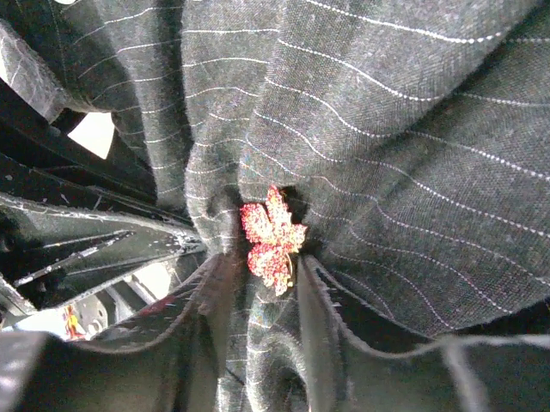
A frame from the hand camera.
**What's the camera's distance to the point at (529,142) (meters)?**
0.093 m

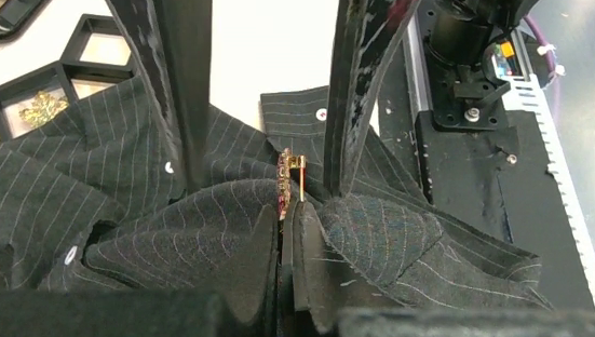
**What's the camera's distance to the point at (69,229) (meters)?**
0.316 m

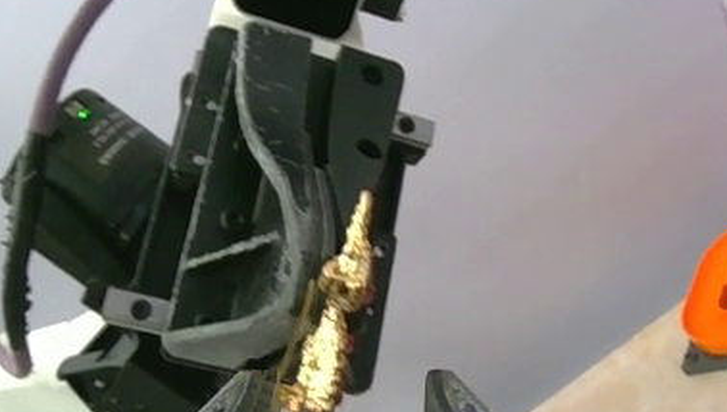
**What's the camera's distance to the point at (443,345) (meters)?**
0.781 m

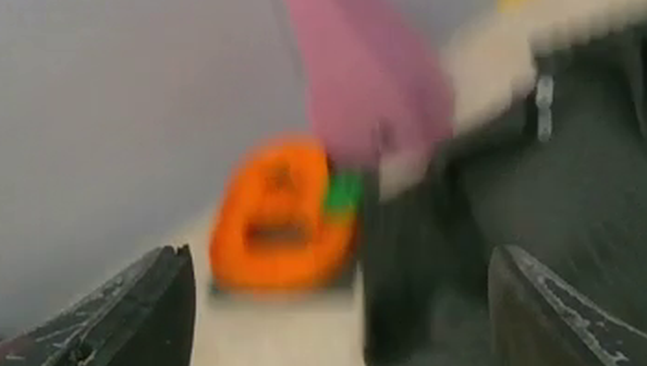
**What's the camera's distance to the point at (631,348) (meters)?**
0.095 m

